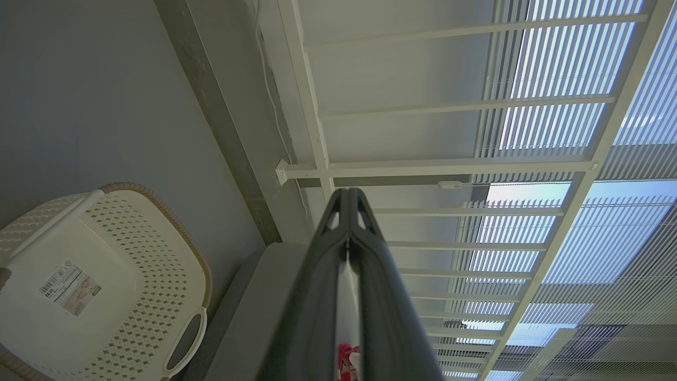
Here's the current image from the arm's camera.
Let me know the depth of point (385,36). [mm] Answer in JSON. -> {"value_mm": 603}
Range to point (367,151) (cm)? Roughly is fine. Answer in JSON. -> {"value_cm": 109}
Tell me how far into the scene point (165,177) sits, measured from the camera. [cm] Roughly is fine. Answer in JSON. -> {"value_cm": 54}
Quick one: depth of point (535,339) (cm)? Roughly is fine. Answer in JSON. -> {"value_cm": 160}
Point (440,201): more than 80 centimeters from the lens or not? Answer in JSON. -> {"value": true}
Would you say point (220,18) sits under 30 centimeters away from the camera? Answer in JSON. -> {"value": false}
